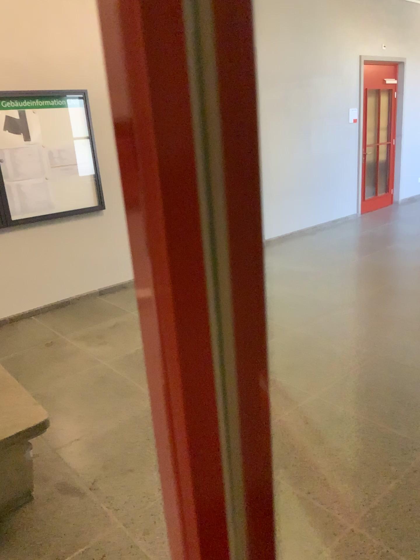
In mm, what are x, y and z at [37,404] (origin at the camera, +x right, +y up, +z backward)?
(-794, -605, -2152)

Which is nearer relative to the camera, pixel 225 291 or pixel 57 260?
pixel 225 291

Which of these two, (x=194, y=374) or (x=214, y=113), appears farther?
(x=194, y=374)

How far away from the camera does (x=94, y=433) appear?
8.46 feet

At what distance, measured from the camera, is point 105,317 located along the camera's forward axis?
4.25m

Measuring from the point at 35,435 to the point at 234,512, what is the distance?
193cm

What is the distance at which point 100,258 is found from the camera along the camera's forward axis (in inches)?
190

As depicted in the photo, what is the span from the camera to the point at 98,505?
206 centimetres

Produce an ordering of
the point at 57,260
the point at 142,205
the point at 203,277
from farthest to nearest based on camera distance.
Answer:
the point at 57,260 > the point at 142,205 > the point at 203,277

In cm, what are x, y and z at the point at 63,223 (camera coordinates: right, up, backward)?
(-140, 49, -448)

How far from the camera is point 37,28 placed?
4.07 meters

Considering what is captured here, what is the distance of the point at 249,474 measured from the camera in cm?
30

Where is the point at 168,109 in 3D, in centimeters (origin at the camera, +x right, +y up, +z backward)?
(-2, 8, -22)

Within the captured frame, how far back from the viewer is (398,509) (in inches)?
74.5

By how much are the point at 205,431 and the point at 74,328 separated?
3976 mm

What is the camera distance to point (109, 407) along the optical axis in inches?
112

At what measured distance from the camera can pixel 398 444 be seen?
2.23m

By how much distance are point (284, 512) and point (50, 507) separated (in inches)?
41.0

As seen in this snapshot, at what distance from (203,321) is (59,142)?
450cm

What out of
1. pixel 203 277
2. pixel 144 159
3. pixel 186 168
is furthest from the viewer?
pixel 144 159

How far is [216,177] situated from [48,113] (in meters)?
4.49

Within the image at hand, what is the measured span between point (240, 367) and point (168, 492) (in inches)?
7.5

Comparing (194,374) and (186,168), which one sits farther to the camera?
(194,374)
